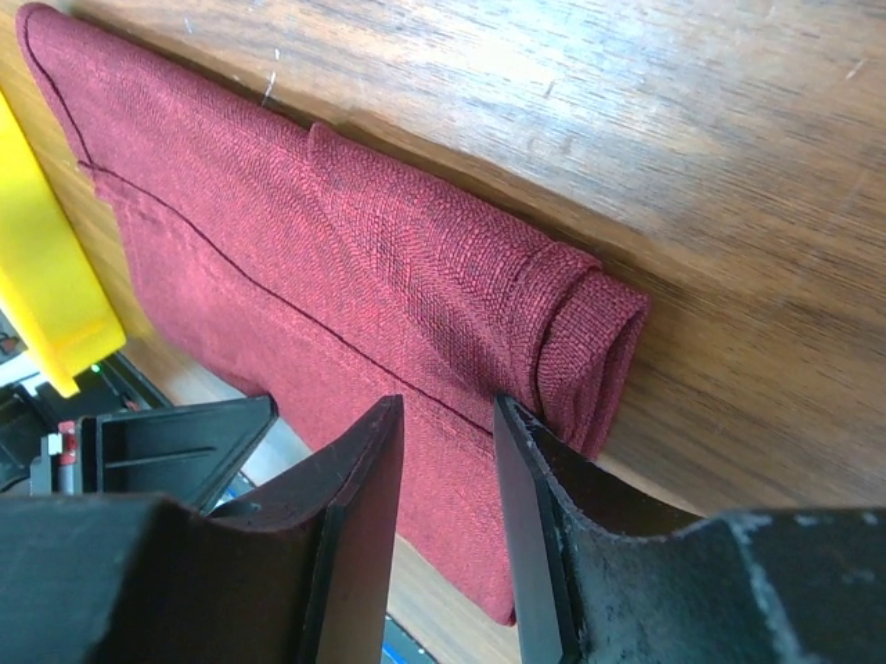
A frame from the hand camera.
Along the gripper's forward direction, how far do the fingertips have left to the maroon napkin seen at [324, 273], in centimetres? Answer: 4.3 centimetres.
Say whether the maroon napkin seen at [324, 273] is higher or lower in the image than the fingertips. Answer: Higher.
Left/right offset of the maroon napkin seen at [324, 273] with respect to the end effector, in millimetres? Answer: 39 millimetres to the left.
